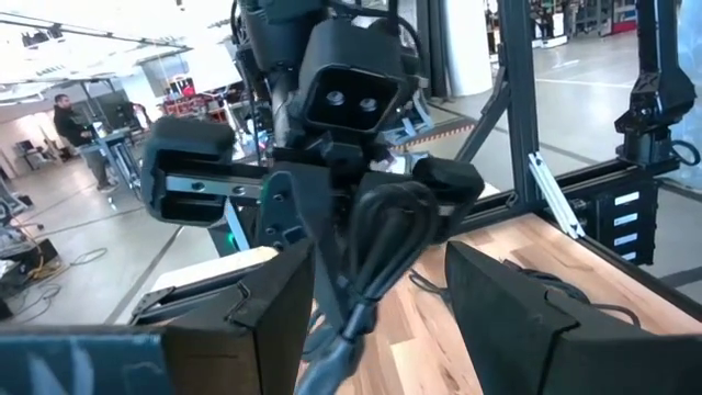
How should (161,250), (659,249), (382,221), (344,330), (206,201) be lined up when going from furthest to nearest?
1. (161,250)
2. (659,249)
3. (206,201)
4. (344,330)
5. (382,221)

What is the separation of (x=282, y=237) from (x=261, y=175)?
0.118 ft

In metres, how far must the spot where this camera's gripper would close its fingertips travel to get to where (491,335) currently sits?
0.038

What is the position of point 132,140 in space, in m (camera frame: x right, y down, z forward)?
(-2.940, -0.792, 4.679)

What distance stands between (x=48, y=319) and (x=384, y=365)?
320.0 cm

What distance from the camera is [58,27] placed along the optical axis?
410.6 cm

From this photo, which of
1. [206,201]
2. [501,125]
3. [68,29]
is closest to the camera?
[206,201]

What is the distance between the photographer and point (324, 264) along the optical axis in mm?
155

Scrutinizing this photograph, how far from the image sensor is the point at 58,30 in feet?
13.514

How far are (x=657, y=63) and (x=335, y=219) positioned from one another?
0.717 m

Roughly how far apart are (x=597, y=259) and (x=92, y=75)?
18.139ft

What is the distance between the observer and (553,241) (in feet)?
1.807

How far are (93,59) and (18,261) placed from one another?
249.5 centimetres

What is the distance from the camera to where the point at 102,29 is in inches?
164.52

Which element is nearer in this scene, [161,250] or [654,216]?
[654,216]

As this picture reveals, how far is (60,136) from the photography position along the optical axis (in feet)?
14.737

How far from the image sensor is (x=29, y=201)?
4.329 meters

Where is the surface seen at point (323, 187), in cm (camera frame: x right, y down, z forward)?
(-1.5, -0.7, 17.6)

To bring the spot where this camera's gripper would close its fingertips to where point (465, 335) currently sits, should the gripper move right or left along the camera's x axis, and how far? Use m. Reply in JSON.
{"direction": "right", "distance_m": 0.019}

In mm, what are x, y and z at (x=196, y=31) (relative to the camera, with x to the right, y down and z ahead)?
(-1955, -2114, 4396)

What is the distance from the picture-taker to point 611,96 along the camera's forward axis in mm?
3642

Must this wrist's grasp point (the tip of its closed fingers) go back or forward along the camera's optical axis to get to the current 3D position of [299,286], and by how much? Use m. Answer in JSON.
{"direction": "back", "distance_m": 0.026}

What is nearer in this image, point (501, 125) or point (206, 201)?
point (206, 201)

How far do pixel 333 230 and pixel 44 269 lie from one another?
14.982ft

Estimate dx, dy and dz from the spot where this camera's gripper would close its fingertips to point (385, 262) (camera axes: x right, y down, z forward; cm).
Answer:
(0.1, 0.3, 1.8)

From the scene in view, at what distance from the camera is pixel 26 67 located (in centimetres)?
416.7

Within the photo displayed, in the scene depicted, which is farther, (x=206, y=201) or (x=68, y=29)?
(x=68, y=29)
